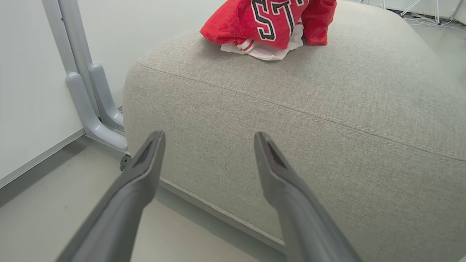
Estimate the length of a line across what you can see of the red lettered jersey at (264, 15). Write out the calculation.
True size ≈ 17.9 cm
Opposite edges: (212, 15), (333, 15)
Size in pixels = 333 - 212 = 121 px
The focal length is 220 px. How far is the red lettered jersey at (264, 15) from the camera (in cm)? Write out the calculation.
Distance = focal length · true size / size in pixels = 220 · 17.9 / 121 = 32.5 cm
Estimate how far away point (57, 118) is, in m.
0.548
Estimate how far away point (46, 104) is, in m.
0.512
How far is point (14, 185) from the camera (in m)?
0.548
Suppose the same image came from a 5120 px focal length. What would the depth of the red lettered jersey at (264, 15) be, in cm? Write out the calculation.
Distance = focal length · true size / size in pixels = 5120 · 17.9 / 121 = 757.4 cm
